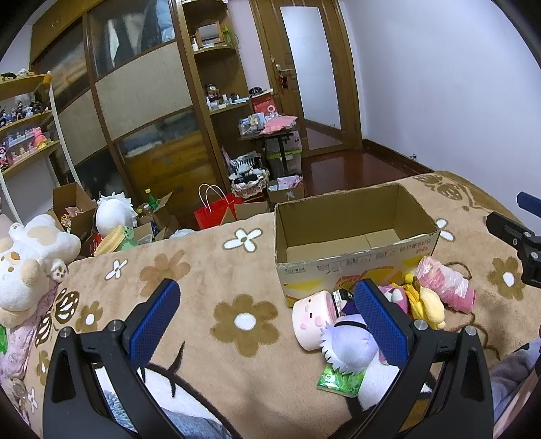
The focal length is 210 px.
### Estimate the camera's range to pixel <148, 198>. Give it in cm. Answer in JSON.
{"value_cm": 110.6}

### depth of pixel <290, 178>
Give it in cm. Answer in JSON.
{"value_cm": 142.1}

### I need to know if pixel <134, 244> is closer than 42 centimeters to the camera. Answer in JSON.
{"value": false}

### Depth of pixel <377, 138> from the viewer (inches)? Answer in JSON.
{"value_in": 72.5}

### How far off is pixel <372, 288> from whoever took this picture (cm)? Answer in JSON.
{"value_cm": 9.2}

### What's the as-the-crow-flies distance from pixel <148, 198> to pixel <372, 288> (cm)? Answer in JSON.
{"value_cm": 128.2}

